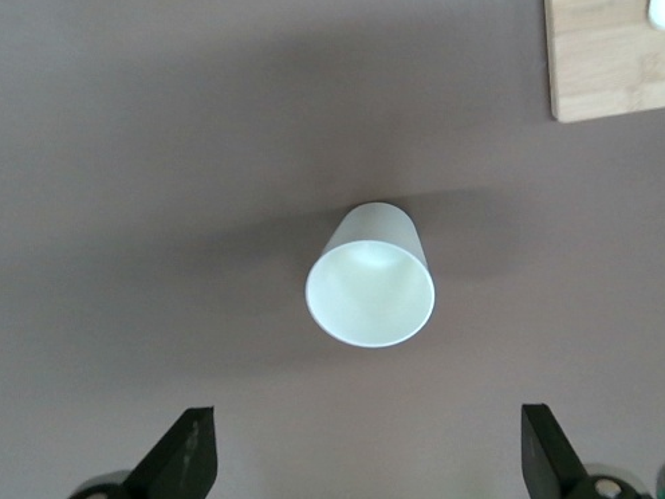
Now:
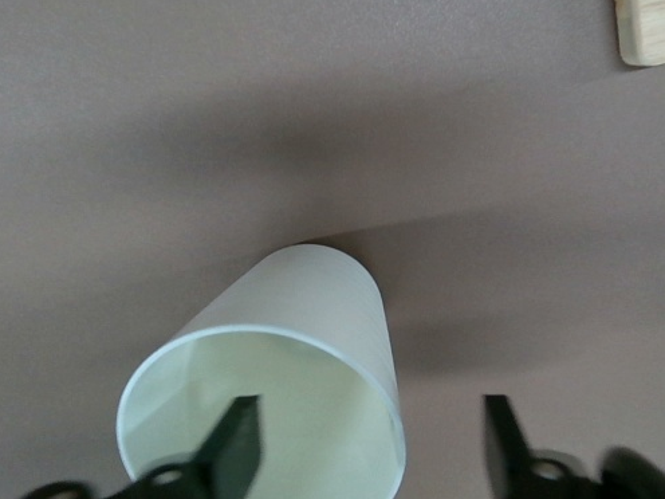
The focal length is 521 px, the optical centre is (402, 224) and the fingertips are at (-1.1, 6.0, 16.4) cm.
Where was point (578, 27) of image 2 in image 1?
[528, 91]
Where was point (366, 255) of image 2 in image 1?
[408, 209]
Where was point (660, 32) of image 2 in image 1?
[569, 107]
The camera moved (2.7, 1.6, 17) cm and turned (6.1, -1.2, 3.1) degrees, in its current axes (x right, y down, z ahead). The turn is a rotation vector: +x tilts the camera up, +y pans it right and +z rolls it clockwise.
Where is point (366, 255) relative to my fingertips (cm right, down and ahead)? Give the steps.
In image 1: (408, 209)
Lens distortion: small
Without the rotation = (408, 209) rotated by (-6.1, 1.2, -3.1) degrees = (420, 264)
Shift in x = 420 − 366 = 54 px
Pixels from centre = 420 − 402 = 18 px
Depth = (focal length × move right − pixels from centre × move ahead) / shift = (521 × 2.7 − 18 × 17) / 54 = (1406.7 − 306) / 54 = 1100.7 / 54 = 20.4 cm
Right of the camera = (x − centre x) × depth / focal length = (366 − 402) × 20.4 / 521 = -1.4 cm
Down from the camera = (y − centre y) × depth / focal length = (255 − 224) × 20.4 / 521 = 1.2 cm
Offset = (right, down, depth) − fingertips = (-1.4, 1.2, 20.4) − (-1.1, 6.0, 16.4) = (-0.3, -4.8, 4.0) cm
Would closing now pinch that exact spot? no
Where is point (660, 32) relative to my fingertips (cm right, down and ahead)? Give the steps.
In image 1: (569, 107)
Lens distortion: small
Without the rotation = (569, 107) rotated by (-6.1, 1.2, -3.1) degrees = (573, 155)
Shift in y = 155 − 32 = 123 px
Pixels from centre = 155 − 224 = -69 px
Depth = (focal length × move down − pixels from centre × move ahead) / shift = (521 × 1.6 − (-69) × 17) / 123 = (833.6 − (-1173)) / 123 = 2006.6 / 123 = 16.3 cm
Right of the camera ≈ 8.2 cm
Down from the camera ≈ -6.1 cm
Offset = (right, down, depth) − fingertips = (8.2, -6.1, 16.3) − (-1.1, 6.0, 16.4) = (9.3, -12.1, -0.1) cm
Would closing now pinch that exact spot? no
